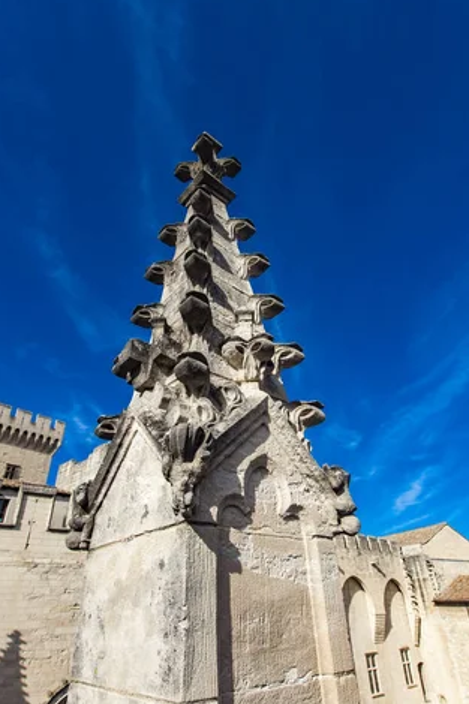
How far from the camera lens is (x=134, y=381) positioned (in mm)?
3055

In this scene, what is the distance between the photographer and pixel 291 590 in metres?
2.33

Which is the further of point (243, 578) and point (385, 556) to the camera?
point (385, 556)

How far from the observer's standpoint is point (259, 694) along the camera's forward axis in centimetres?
194

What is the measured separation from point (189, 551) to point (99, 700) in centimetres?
102

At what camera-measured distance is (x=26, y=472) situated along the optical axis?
2797 centimetres

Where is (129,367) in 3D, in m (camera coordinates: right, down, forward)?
(-0.79, 0.12, 3.04)

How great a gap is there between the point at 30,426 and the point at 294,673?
102 ft

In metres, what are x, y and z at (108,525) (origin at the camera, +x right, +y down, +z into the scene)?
(-0.80, 1.10, 2.50)

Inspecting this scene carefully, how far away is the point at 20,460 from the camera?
27946mm

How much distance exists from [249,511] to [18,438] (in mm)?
30736

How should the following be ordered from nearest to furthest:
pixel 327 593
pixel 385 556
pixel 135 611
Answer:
pixel 135 611, pixel 327 593, pixel 385 556

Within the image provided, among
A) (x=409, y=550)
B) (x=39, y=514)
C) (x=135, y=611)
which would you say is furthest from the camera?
(x=409, y=550)

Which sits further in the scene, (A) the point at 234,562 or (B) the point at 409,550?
(B) the point at 409,550

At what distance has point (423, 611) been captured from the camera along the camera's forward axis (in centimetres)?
1664

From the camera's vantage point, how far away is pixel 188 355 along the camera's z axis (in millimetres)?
2525

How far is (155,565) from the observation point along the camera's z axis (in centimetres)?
200

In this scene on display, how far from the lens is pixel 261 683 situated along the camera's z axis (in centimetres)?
197

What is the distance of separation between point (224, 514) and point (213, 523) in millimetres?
137

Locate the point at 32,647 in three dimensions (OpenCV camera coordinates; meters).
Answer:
(-5.34, 7.82, 10.30)

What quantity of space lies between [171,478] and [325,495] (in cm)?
124

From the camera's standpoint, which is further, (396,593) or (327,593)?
(396,593)

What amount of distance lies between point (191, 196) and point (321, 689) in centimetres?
456
